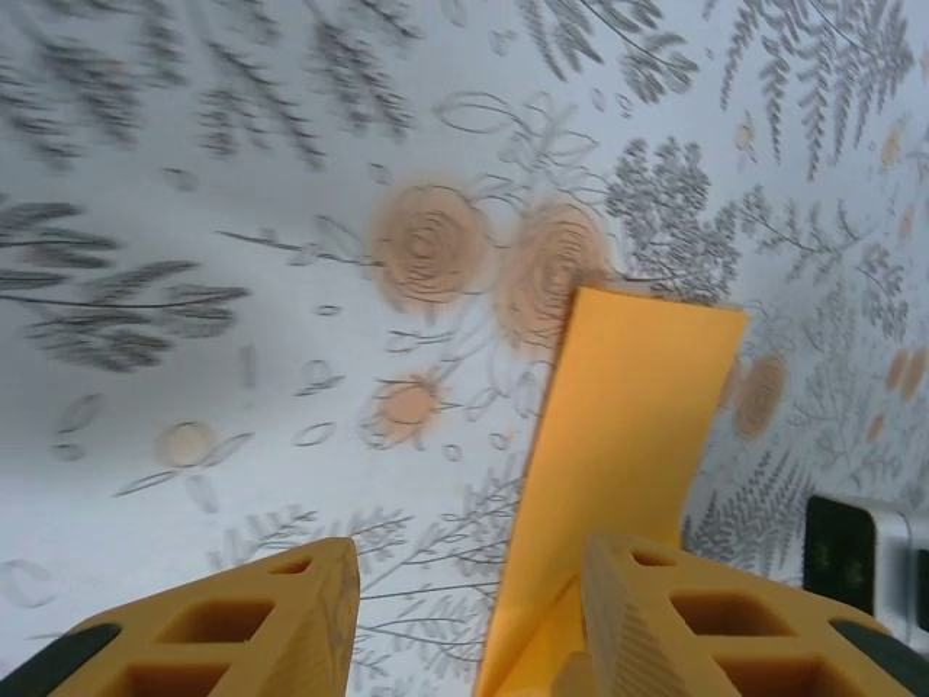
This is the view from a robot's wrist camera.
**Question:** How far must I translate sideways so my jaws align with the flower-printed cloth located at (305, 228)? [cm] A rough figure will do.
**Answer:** left: 3 cm

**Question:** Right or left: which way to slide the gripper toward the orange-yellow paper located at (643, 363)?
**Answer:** right

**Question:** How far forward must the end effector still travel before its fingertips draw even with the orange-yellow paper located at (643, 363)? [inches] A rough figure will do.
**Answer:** about 4 in

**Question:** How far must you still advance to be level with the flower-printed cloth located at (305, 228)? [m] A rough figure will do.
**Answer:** about 0.04 m

